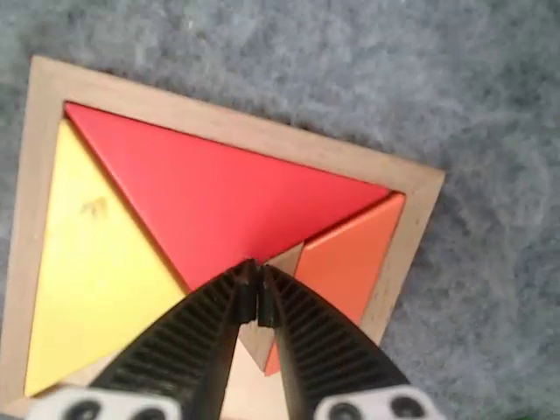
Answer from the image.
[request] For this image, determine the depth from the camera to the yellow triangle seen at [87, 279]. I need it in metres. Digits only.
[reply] 0.124
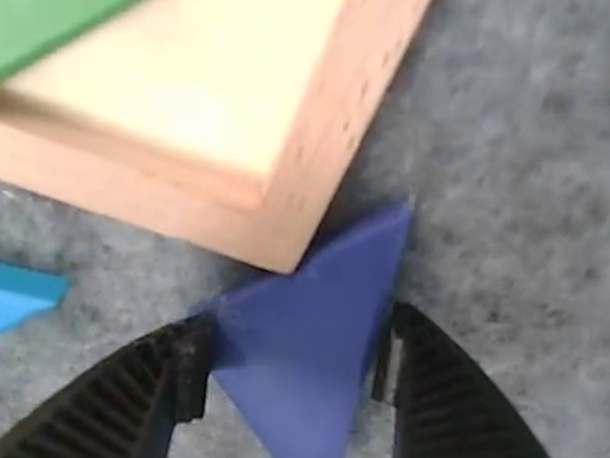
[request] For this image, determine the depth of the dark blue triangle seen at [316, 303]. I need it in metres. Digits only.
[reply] 0.110
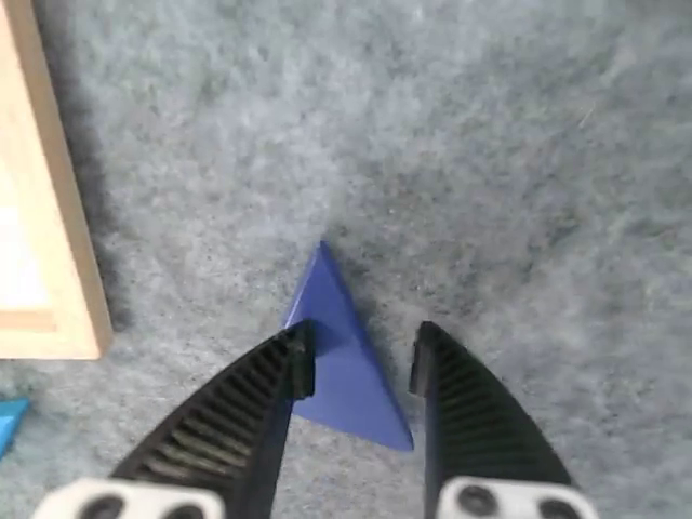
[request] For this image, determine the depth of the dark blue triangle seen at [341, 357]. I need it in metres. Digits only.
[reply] 0.130
